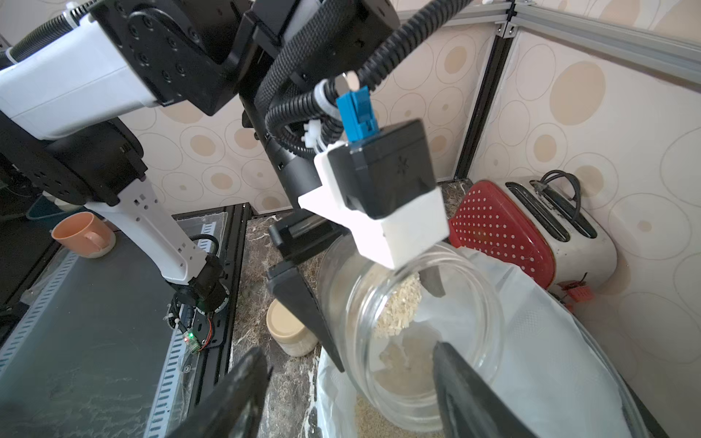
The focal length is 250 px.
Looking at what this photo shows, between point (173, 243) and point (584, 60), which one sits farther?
point (584, 60)

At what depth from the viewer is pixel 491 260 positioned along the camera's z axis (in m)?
0.282

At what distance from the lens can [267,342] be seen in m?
0.516

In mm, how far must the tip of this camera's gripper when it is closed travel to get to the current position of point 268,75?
132

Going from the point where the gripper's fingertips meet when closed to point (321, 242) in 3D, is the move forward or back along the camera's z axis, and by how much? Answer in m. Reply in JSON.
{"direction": "forward", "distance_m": 0.075}

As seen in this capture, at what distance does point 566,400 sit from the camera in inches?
9.70

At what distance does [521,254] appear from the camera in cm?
43.9

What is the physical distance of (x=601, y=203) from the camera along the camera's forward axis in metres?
0.460

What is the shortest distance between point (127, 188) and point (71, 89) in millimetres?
177

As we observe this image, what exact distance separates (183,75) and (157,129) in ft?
1.877

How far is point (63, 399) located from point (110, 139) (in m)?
0.505

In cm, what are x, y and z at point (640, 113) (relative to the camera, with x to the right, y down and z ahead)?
(45.9, -15.4, 38.5)

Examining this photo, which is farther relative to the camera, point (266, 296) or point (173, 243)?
point (266, 296)

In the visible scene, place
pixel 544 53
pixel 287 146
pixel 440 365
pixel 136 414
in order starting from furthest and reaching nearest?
pixel 544 53, pixel 136 414, pixel 287 146, pixel 440 365

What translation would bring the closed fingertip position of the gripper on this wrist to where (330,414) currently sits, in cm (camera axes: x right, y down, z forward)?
(-1.6, 10.0, 10.6)

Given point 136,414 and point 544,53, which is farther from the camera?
point 544,53

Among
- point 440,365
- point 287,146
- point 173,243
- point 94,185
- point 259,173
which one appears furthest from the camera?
point 259,173

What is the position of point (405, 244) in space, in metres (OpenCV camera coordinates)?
(0.021, 0.009, 0.094)

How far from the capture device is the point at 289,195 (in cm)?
19.0

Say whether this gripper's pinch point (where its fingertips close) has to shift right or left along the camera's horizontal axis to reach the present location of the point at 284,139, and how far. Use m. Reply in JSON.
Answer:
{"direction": "left", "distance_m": 0.041}

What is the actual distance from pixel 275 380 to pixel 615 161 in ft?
2.365

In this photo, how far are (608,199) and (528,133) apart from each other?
0.216 m

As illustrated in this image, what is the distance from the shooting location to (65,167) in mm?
279

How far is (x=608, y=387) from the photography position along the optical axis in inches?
8.28

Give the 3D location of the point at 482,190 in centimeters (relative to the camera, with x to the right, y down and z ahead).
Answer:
(28.7, -5.4, 52.7)

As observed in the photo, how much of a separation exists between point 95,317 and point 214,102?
699mm

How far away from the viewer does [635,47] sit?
1.186ft
